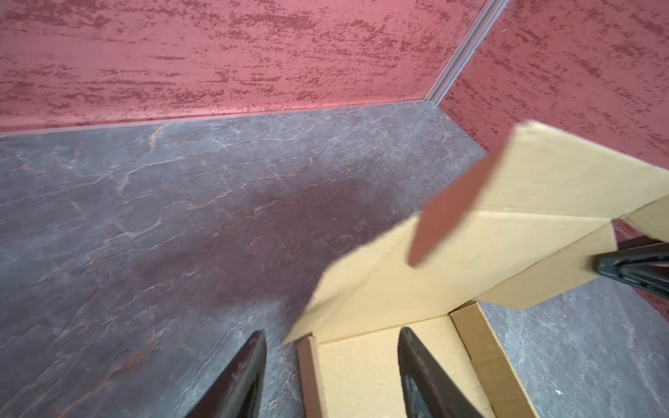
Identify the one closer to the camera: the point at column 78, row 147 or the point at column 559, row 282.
point at column 559, row 282
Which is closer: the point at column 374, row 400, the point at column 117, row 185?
point at column 374, row 400
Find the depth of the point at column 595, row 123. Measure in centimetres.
50.5
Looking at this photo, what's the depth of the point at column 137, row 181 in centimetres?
25.8
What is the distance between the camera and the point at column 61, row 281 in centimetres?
19.0
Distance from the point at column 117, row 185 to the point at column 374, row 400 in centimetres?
32.6
